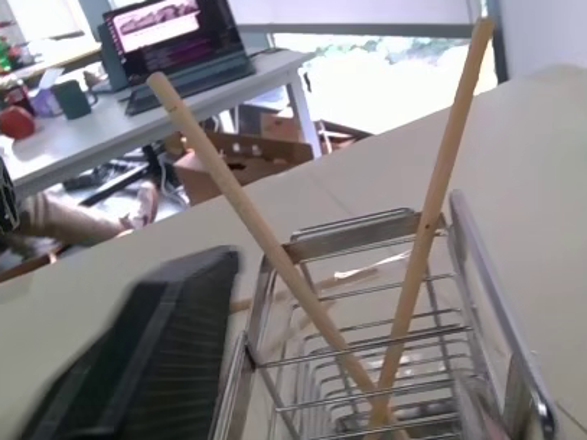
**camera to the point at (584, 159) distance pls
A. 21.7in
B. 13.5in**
A. 21.7in

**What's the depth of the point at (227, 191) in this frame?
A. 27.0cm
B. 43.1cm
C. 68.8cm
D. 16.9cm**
A. 27.0cm

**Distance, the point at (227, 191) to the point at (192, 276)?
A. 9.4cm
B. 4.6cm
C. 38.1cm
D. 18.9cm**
D. 18.9cm

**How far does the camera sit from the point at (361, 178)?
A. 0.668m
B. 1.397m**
A. 0.668m

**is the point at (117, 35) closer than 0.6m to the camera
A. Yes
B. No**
B. No

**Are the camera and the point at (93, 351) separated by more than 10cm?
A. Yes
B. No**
B. No

